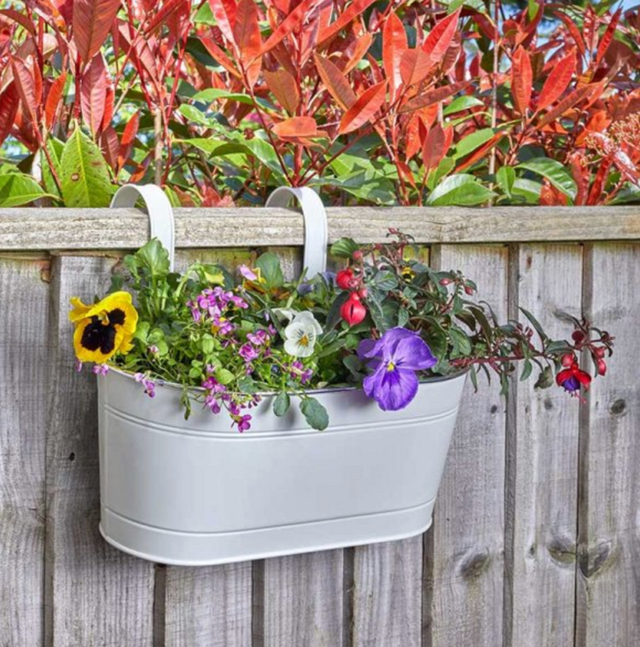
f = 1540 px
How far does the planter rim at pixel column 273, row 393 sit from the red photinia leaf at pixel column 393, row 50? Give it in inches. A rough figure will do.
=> Approximately 14 in.
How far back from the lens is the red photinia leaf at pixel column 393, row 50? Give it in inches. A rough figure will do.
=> About 55 in from the camera.
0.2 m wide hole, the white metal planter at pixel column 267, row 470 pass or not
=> No.
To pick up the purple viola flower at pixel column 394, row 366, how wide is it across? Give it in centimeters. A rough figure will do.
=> I'd say 6 cm.
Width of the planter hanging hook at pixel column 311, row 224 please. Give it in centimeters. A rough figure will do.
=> I'd put it at 2 cm.
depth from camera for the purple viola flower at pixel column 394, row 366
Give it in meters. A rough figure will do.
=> 1.25 m or so.
